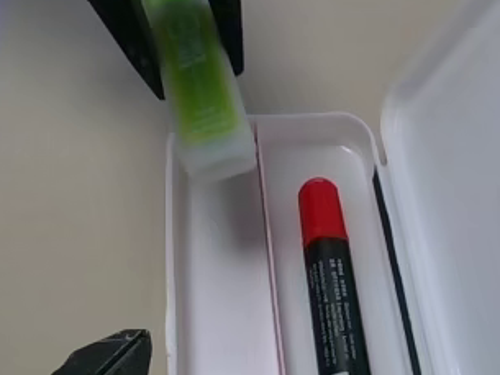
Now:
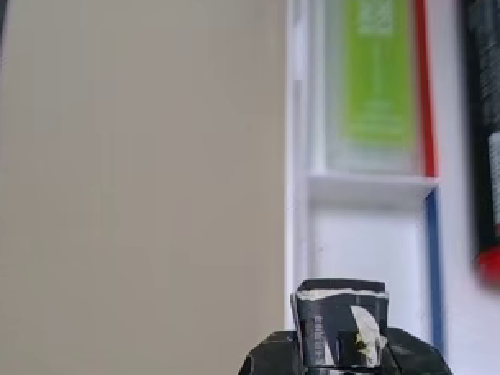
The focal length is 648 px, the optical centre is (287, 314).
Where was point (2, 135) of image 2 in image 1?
out of view
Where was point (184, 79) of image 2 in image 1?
hidden
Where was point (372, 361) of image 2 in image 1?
out of view
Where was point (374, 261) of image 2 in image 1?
out of view
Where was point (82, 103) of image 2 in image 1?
out of view
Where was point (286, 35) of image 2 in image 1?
[168, 310]
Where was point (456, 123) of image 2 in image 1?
[310, 363]
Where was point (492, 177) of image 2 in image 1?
out of view
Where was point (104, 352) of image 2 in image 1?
out of view
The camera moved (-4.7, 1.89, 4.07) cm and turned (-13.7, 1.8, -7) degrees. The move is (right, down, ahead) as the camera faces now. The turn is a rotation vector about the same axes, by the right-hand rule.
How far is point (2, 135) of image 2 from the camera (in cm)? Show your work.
Same point in image 1: out of view, so can't triangulate
Estimated depth: about 16.8 cm
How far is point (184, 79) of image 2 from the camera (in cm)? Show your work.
Same point in image 1: hidden, so can't triangulate
Estimated depth: about 18.2 cm
